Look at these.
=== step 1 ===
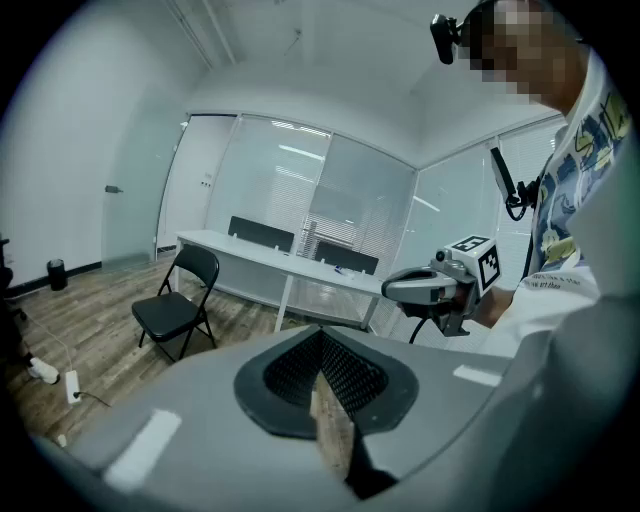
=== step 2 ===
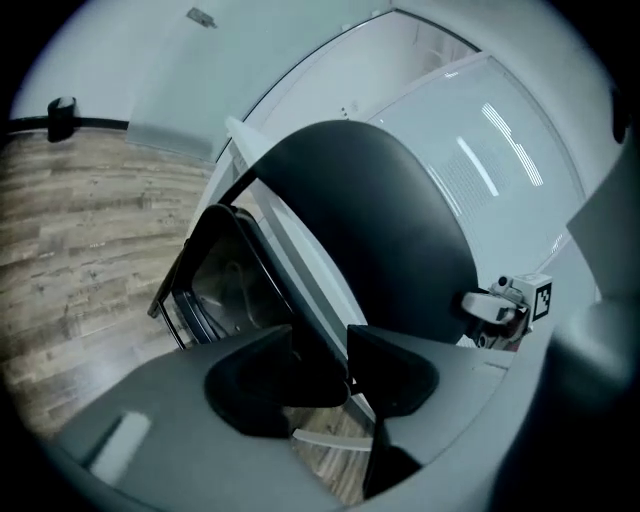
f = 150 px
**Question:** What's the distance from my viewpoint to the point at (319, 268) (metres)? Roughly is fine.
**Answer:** 0.3 meters

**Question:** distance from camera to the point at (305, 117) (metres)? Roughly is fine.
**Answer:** 1.2 meters

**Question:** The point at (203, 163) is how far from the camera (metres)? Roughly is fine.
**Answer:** 1.1 meters

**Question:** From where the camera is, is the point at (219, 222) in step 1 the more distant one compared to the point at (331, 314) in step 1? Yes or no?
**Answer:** no

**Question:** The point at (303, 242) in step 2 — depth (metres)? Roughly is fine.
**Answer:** 0.3 meters

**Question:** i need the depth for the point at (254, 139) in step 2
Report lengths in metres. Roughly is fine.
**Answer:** 0.3 meters

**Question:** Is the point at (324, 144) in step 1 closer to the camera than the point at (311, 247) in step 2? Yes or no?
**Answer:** no

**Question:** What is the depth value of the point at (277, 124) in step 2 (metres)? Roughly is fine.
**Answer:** 1.3 meters

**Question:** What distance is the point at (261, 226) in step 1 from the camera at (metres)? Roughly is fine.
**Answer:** 1.7 meters

